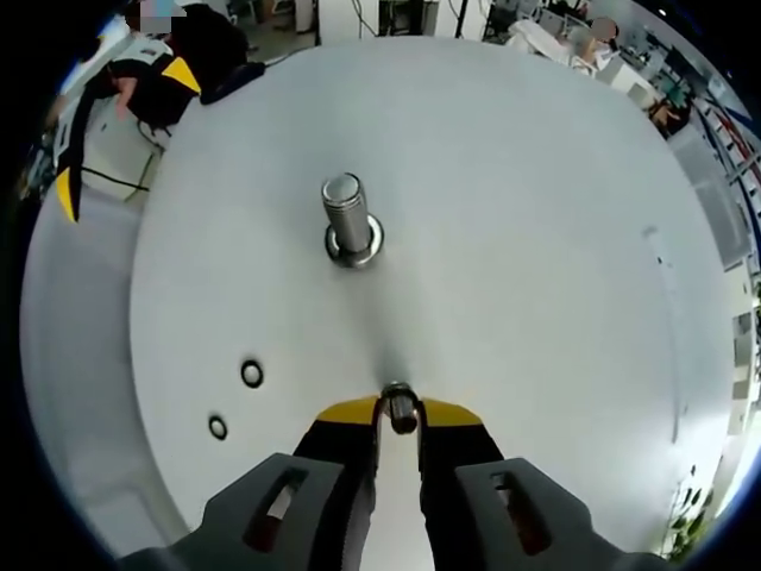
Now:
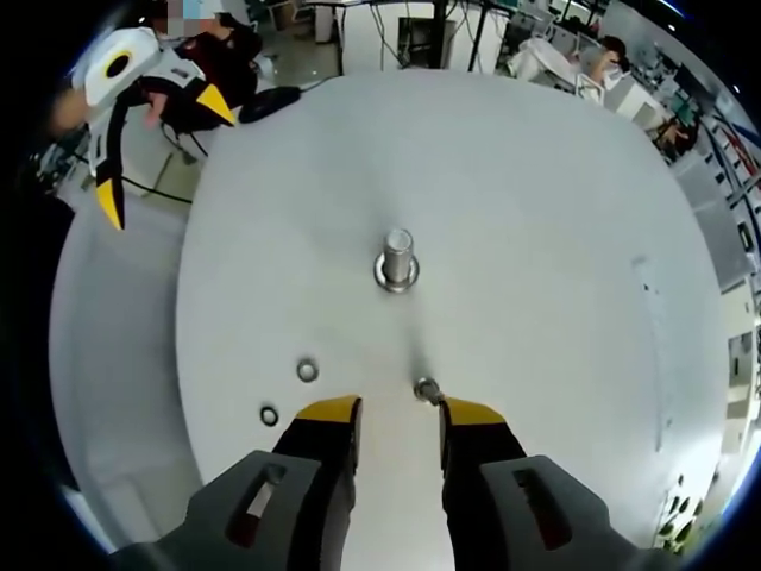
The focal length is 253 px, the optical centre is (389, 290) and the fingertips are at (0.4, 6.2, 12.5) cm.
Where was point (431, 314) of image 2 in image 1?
[403, 296]
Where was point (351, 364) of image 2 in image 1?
[302, 363]
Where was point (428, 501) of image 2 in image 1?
[409, 502]
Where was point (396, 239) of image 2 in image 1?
[333, 187]
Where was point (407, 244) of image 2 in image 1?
[350, 193]
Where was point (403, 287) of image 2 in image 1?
[363, 260]
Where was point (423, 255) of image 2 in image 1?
[396, 228]
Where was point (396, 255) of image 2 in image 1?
[342, 212]
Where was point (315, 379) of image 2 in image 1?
[261, 383]
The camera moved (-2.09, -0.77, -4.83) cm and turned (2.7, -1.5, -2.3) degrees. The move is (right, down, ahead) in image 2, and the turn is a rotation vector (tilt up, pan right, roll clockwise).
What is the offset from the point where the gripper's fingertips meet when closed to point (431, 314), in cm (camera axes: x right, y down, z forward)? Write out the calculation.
In image 1: (403, 296)
Lens distortion: small
With the camera's turn undone = (403, 296) rotated by (-2.7, 1.5, 2.3) degrees = (409, 309)
Parallax in x = 409 - 431 = -22 px
Pixels from centre = 409 - 389 = 20 px
Depth = (focal length × move right - pixels from centre × move ahead) / parallax = (253 × (-2.09) - 20 × (-4.83)) / (-22) = (-528.77 - (-96.6)) / (-22) = -432.17 / (-22) = 19.6 cm
Right of the camera = (x - centre x) × depth / focal length = (431 - 389) × 19.6 / 253 = 3.3 cm
Down from the camera = (y - centre y) × depth / focal length = (314 - 290) × 19.6 / 253 = 1.9 cm
From the fingertips = (right, down, depth) - fingertips = (3.3, 1.9, 19.6) - (0.4, 6.2, 12.5) = (2.9, -4.3, 7.1) cm
Is that point where the fingertips would close? no
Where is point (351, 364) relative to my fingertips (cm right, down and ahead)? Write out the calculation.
In image 1: (302, 363)
Lens distortion: too large to triangulate
Estimated depth ≈ 19.4 cm
Right of the camera ≈ -3.0 cm
Down from the camera ≈ 5.9 cm
From the fingertips = (right, down, depth) - fingertips = (-3.0, 5.9, 19.4) - (0.4, 6.2, 12.5) = (-3.4, -0.3, 6.9) cm
Is that point where the fingertips would close? no
